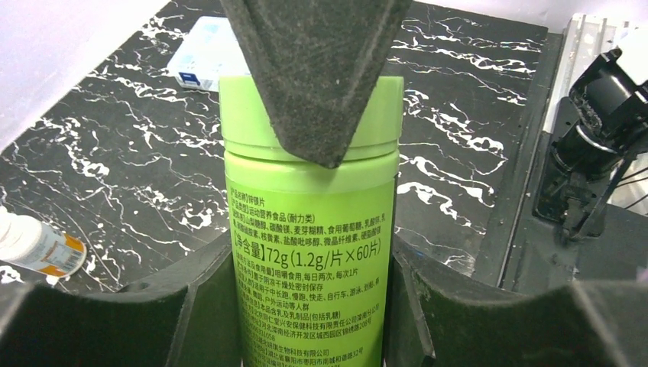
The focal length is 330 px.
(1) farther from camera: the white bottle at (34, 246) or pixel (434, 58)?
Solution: pixel (434, 58)
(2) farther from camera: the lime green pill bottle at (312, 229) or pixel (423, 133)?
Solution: pixel (423, 133)
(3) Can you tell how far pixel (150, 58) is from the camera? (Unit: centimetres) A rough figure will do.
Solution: 60 centimetres
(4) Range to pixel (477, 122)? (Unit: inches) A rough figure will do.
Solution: 18 inches
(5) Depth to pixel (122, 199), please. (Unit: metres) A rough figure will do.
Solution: 0.46 metres
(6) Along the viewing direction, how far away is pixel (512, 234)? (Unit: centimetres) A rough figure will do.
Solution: 38 centimetres
